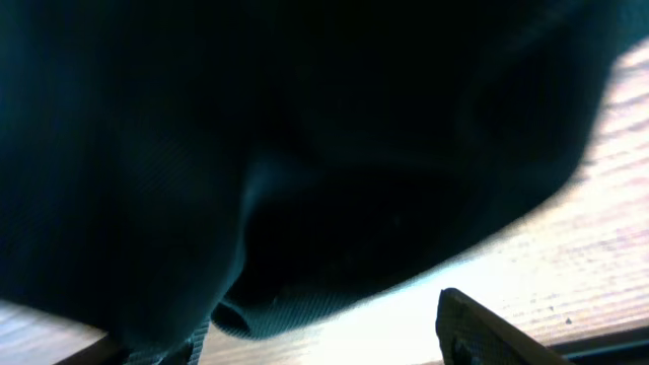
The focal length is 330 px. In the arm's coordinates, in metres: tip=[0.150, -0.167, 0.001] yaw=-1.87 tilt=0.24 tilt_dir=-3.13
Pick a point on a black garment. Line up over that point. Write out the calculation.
Black garment: at (267, 150)
Where the gripper would land: (322, 299)
Error right in the picture ~ -0.012 m
Error up in the picture ~ 0.043 m
Picture right, in the arm's axes = (cos(yaw), sin(yaw)) = (cos(-1.87), sin(-1.87)) = (-0.295, -0.956)
Picture up, in the arm's axes = (-sin(yaw), cos(yaw)) = (0.956, -0.295)
Move = error right * picture right + error up * picture up = -0.012 * (-0.295, -0.956) + 0.043 * (0.956, -0.295) = (0.045, -0.001) m
New position = tip + move = (0.150, -0.167) + (0.045, -0.001) = (0.195, -0.168) m
Length of the move = sqrt(0.045**2 + (-0.001)**2) = 0.045 m
Already lined up (within 0.02 m)? 0.045 >= 0.02, so no
